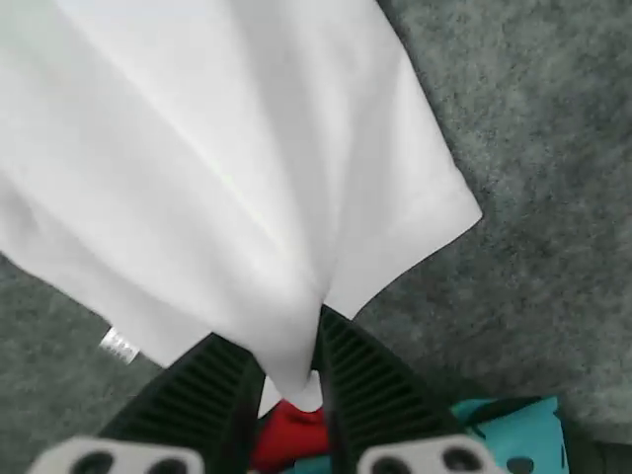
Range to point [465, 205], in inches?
6.6
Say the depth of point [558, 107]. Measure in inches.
6.4
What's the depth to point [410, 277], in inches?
7.2
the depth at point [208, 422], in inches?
3.3
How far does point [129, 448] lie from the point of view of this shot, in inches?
2.8
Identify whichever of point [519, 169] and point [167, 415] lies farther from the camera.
point [519, 169]
